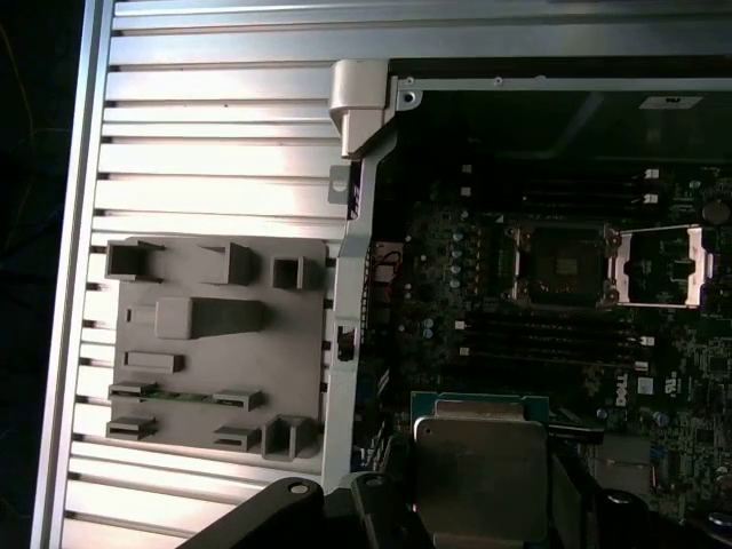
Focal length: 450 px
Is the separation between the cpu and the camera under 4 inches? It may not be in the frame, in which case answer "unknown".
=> no
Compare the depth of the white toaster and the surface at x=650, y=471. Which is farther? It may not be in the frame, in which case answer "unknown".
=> unknown
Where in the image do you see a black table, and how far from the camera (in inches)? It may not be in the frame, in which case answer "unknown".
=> unknown
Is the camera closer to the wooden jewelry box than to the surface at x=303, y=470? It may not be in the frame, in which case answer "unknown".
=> unknown
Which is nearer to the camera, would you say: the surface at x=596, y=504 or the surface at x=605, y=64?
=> surface at x=596, y=504
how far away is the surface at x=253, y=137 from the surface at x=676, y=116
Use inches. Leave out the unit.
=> 14
